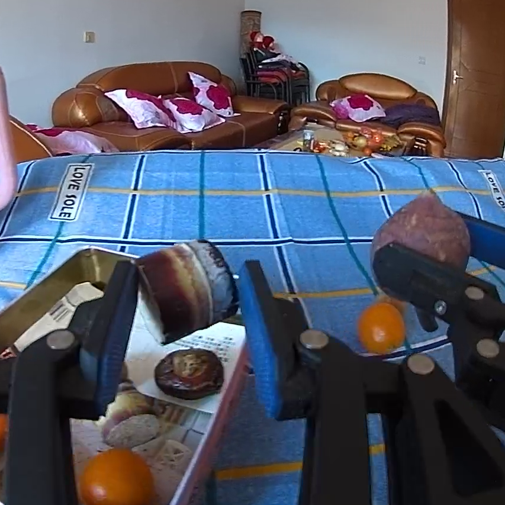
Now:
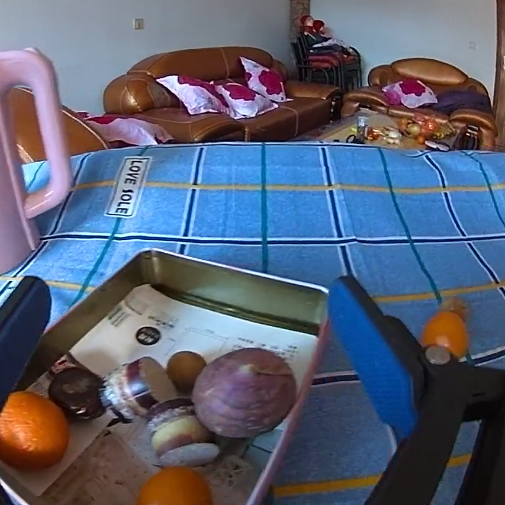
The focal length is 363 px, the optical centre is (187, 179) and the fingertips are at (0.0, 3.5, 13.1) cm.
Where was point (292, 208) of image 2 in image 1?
[229, 212]
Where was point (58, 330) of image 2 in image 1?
[0, 325]
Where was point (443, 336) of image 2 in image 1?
[379, 326]
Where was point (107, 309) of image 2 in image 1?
[49, 306]
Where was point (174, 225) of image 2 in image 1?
[114, 228]
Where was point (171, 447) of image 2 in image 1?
[115, 433]
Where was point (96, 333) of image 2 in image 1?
[38, 327]
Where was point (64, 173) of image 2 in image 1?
[11, 179]
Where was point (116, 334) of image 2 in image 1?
[57, 327]
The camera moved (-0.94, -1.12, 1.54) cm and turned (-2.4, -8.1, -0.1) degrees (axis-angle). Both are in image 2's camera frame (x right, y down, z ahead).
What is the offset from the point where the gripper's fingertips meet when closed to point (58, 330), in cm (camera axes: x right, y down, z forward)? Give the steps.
Same point in image 1: (0, 325)
Lens distortion: too large to triangulate
Estimated depth: about 20.3 cm
Right of the camera: about -8.1 cm
Down from the camera: about 9.5 cm
From the fingertips = (right, down, depth) - fingertips = (-8.1, 9.5, 20.3) - (0.0, 3.5, 13.1) = (-8.1, 6.0, 7.2) cm
Would the fingertips close on that exact spot? no
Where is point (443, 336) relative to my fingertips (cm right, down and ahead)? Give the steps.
Same point in image 1: (379, 326)
Lens distortion: too large to triangulate
Estimated depth: about 18.0 cm
Right of the camera: about 17.0 cm
Down from the camera: about 10.4 cm
From the fingertips = (right, down, depth) - fingertips = (17.0, 10.4, 18.0) - (0.0, 3.5, 13.1) = (17.0, 6.9, 4.9) cm
Would the fingertips close on that exact spot? no
